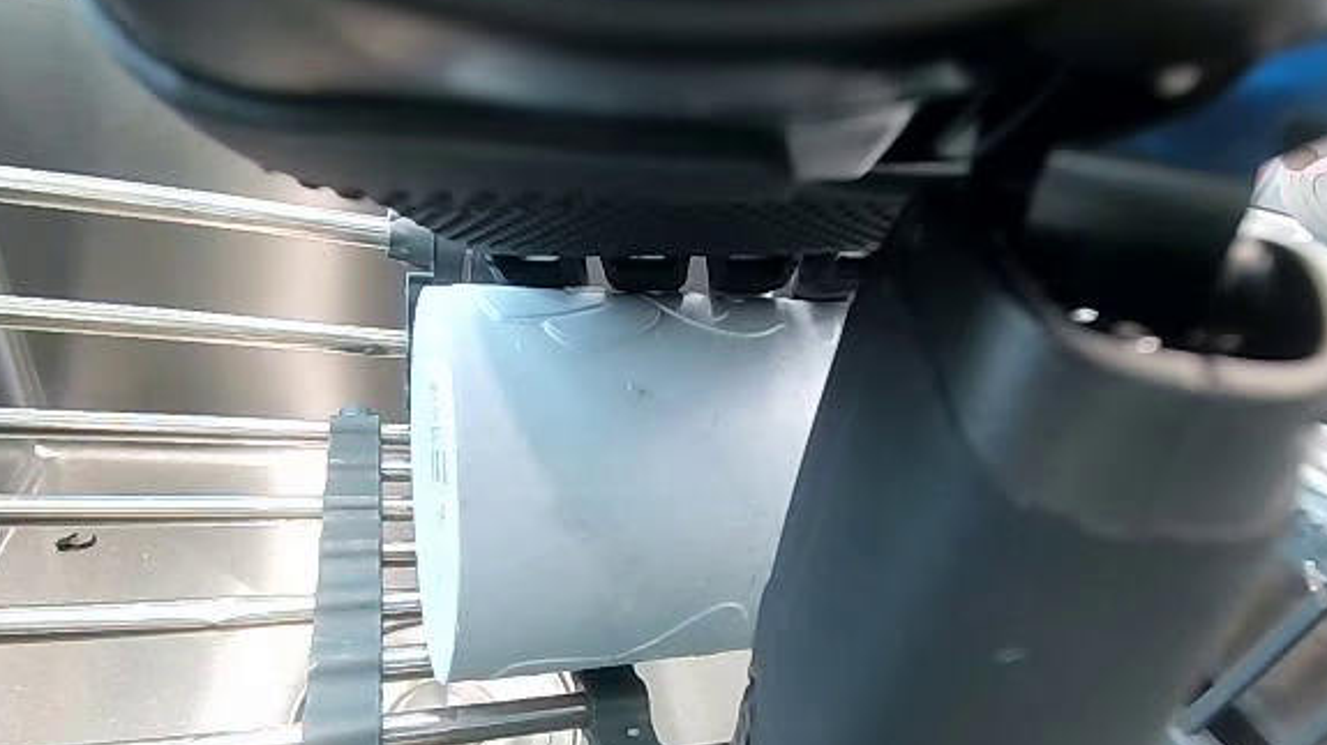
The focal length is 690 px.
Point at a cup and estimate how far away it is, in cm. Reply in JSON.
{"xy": [615, 520], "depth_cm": 9.1}
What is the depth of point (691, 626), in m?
0.099
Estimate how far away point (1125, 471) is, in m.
0.045
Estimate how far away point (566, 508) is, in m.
0.090
